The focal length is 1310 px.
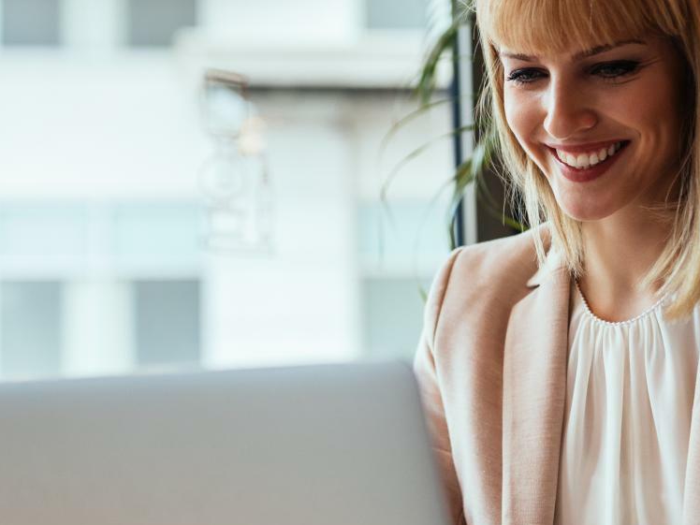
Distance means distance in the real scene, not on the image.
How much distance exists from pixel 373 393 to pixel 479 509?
0.44 m

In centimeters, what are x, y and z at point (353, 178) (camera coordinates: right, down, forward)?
(1, -22, 337)

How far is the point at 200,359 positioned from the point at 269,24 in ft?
3.51

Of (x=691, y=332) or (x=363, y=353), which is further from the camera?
(x=363, y=353)

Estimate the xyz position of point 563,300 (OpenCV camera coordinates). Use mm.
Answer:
(201, 36, 1229)

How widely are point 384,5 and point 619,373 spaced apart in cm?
151

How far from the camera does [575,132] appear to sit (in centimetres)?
114

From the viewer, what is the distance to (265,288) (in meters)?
3.12

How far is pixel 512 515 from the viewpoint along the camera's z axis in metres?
1.16

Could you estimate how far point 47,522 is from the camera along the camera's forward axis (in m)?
0.76

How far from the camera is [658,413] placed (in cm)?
117

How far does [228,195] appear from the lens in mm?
2466

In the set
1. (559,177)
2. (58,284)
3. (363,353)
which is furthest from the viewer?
(58,284)

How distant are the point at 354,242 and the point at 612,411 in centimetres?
198

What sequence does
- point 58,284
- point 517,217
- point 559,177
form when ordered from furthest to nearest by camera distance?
point 58,284
point 517,217
point 559,177

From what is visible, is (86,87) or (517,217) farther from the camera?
(86,87)

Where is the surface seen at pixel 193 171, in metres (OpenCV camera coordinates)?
(-0.31, -0.18, 2.57)

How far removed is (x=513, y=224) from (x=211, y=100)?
1092mm

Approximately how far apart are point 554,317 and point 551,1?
0.29 m

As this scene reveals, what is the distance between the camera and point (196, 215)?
2505 millimetres

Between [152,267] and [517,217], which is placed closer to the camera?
[517,217]

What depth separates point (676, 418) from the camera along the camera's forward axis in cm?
116

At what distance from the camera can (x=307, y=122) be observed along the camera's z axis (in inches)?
127
